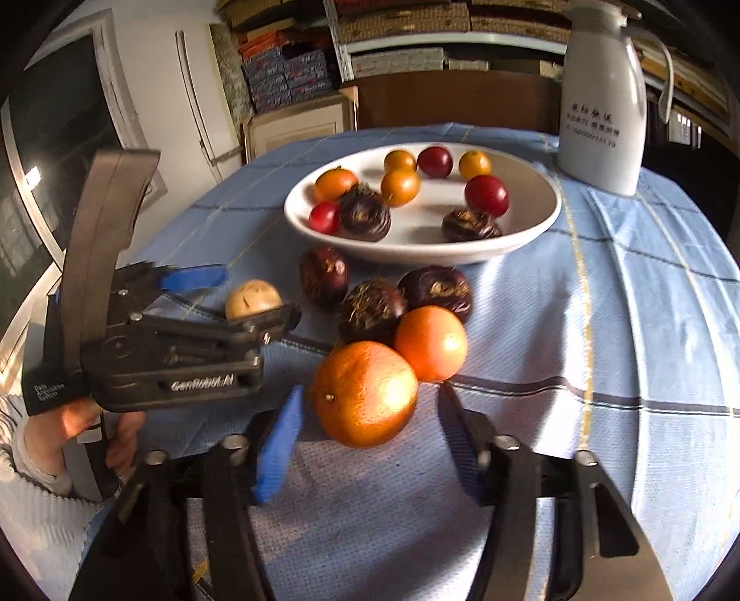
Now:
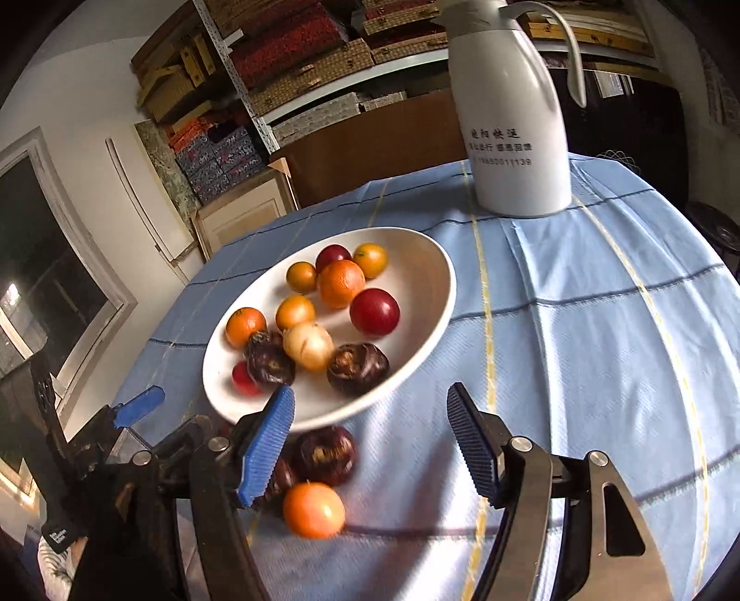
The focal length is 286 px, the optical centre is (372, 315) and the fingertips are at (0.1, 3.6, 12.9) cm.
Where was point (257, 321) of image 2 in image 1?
[352, 183]
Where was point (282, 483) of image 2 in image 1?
[392, 310]
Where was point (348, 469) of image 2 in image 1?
[465, 310]
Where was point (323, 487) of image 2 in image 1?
[450, 313]
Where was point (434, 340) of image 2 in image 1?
[537, 231]
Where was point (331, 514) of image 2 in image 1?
[461, 341]
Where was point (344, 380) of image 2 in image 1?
[466, 230]
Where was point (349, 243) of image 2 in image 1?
[454, 150]
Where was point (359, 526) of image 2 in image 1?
[469, 375]
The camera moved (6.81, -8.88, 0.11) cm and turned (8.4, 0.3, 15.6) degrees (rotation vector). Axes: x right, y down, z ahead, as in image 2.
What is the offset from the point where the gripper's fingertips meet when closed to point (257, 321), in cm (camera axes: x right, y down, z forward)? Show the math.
In image 1: (352, 183)
Lens distortion: too large to triangulate
Depth by eye ≈ 27.4 cm
Right of the camera ≈ -11.6 cm
Down from the camera ≈ 0.7 cm
Offset = (right, down, depth) - fingertips = (-11.6, 0.7, 27.4) - (0.1, 3.6, 12.9) = (-11.7, -2.9, 14.5) cm
Between the fingers? no
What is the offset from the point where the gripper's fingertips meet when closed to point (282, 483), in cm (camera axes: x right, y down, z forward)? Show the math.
In image 1: (392, 310)
Lens distortion: too large to triangulate
Depth by eye ≈ 14.8 cm
Right of the camera ≈ -5.6 cm
Down from the camera ≈ 10.4 cm
Offset = (right, down, depth) - fingertips = (-5.6, 10.4, 14.8) - (0.1, 3.6, 12.9) = (-5.7, 6.8, 1.9) cm
Between the fingers? no
